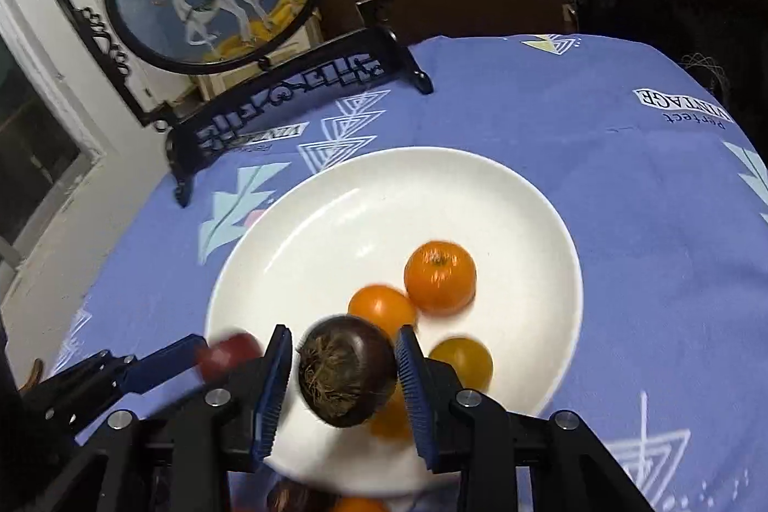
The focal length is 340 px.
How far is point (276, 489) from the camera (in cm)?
15.9
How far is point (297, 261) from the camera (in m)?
0.282
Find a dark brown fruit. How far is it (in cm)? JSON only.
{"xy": [346, 372], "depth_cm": 10.2}
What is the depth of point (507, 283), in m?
0.202
